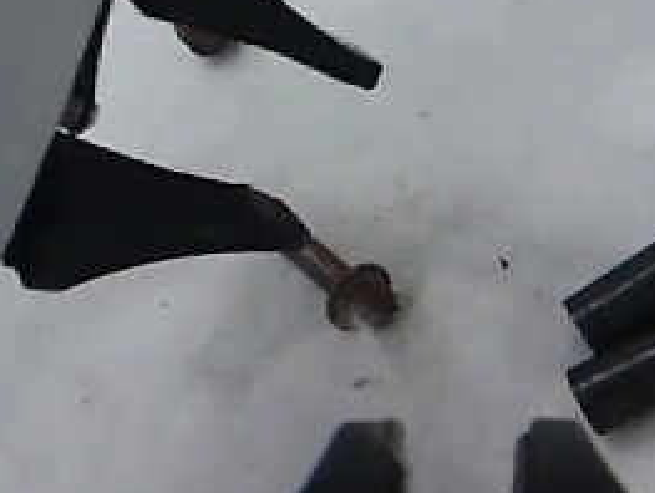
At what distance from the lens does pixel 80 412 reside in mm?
366

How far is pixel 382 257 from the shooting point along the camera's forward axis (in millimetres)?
345

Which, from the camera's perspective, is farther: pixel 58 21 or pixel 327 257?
pixel 327 257

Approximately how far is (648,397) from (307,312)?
0.106 meters

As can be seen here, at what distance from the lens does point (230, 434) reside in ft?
1.114

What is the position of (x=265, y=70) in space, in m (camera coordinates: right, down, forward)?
(-0.020, -0.058, 0.401)

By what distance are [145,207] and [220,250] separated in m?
0.024

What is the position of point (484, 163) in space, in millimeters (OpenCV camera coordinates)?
(45, -24, 344)

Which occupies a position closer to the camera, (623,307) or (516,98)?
(623,307)

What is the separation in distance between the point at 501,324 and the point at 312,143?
0.094 meters

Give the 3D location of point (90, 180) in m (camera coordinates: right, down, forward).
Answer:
(-0.050, -0.014, 0.266)

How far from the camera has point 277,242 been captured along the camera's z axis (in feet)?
0.978

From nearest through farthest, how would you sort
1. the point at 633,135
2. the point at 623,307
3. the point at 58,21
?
the point at 58,21 → the point at 623,307 → the point at 633,135

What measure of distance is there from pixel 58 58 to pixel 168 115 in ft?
0.763

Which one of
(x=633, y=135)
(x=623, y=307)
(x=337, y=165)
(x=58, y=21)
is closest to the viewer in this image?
(x=58, y=21)

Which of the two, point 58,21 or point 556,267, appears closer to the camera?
point 58,21

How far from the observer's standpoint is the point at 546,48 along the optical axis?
354mm

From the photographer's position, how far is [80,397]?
36.9cm

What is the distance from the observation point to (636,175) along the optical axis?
1.052 feet

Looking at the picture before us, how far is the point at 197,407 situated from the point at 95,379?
0.127ft

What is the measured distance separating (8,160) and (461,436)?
0.535 feet

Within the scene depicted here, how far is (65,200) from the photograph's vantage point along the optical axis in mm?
259

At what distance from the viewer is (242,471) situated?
1.088ft
